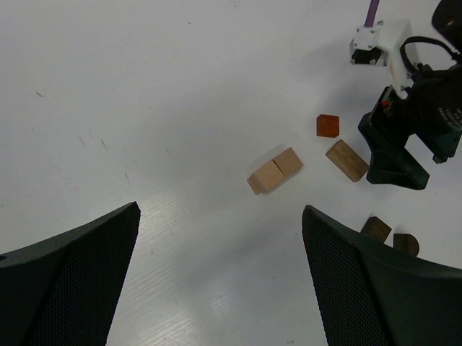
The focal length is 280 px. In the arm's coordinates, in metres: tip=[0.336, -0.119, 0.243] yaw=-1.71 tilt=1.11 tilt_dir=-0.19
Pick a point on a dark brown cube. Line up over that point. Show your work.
Dark brown cube: at (328, 124)
Where the gripper would land: (205, 227)
Offset right in the picture ≈ 0.174 m
Offset up in the picture ≈ 0.153 m
Picture right, in the arm's axes = (cos(yaw), sin(yaw)) = (cos(-1.71), sin(-1.71)) = (-0.139, -0.990)
Picture up, in the arm's axes = (-sin(yaw), cos(yaw)) = (0.990, -0.139)
Move = offset right × picture right + offset up × picture up = 0.174 × (-0.139, -0.990) + 0.153 × (0.990, -0.139) = (0.127, -0.194) m
New position = tip + move = (0.336, -0.119) + (0.127, -0.194) = (0.463, -0.313) m
Length of the move = √(0.127² + (-0.194)²) = 0.232 m
Lined up already (within 0.02 m)? 0.232 ≥ 0.02, so no
